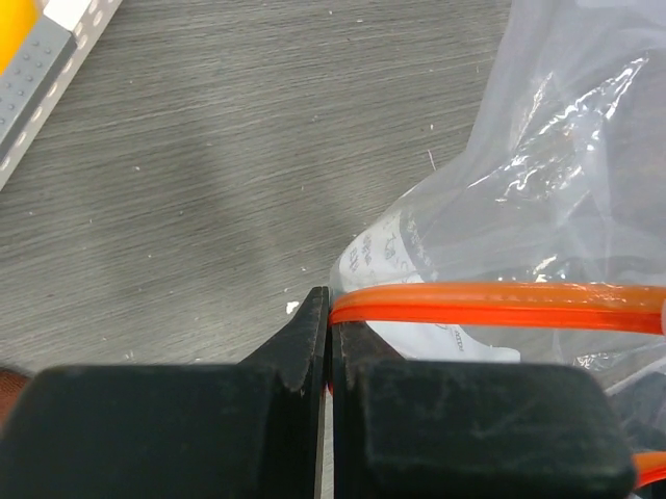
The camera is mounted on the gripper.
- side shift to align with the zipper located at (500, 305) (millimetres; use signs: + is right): 47
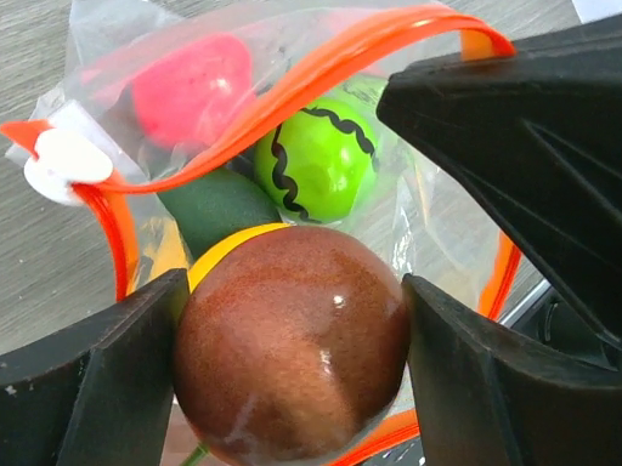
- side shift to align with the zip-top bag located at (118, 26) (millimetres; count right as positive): -119
